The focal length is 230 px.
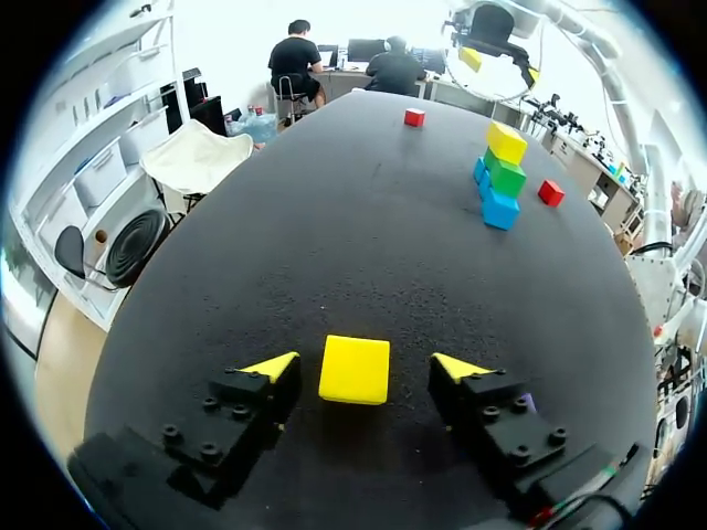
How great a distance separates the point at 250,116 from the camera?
1.51 metres

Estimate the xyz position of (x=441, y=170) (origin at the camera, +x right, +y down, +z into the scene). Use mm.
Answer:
(104, -135, 283)

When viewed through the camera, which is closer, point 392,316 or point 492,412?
point 492,412

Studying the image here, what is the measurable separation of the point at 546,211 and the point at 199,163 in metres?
1.54

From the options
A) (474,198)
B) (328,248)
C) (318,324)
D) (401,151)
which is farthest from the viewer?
(401,151)

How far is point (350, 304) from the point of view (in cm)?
15.5

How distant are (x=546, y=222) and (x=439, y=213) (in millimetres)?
175

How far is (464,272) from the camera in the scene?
0.18 metres

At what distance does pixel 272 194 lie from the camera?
0.733ft

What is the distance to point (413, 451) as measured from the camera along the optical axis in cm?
9.9

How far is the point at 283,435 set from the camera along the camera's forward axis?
99 mm

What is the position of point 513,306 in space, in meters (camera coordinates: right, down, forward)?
(0.121, 0.030, 0.160)

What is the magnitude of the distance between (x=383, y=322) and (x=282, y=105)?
121.87 inches

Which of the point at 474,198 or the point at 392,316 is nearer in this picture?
the point at 392,316

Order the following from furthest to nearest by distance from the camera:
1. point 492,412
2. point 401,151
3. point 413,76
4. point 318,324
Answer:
point 413,76 → point 401,151 → point 318,324 → point 492,412

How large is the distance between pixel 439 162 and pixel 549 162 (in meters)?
0.44

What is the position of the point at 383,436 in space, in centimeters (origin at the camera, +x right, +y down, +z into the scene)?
(1.1, 9.2, 10.4)

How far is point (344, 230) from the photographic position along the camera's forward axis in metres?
0.20

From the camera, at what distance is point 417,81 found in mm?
1656

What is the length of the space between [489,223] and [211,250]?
27.2cm

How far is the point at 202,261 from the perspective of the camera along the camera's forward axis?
166 millimetres

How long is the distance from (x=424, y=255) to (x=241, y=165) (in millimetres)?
270
